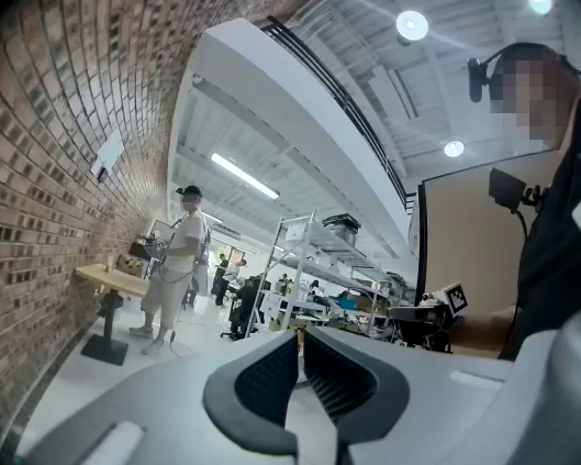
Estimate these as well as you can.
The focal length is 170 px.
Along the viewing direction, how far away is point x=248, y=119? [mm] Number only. 1747
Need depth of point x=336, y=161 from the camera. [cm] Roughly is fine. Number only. 168
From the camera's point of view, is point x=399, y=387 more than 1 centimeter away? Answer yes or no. yes
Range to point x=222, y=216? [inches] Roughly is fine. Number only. 177
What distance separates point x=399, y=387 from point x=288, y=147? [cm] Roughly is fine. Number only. 215
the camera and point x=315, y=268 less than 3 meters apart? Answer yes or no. yes
